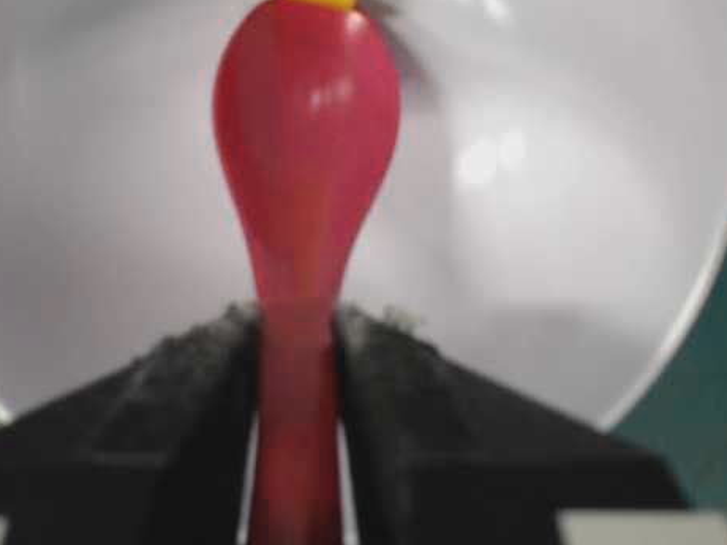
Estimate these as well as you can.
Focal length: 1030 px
Looking through the camera, the surface at 141,51 is about 22.5 cm away.
From the surface at 141,51 to the surface at 71,29 it is 1.8 cm.
The range from the camera to the surface at 500,406 is 10.0 cm.
The camera depth at the surface at 71,29 is 21.2 cm.
The distance between the lens and the surface at 293,473 is 14.8 cm.
For the surface at 259,512 versus the surface at 495,256, the deeper object is the surface at 495,256.
Straight-line distance, the surface at 500,406 to the surface at 696,198: 9.6 cm.
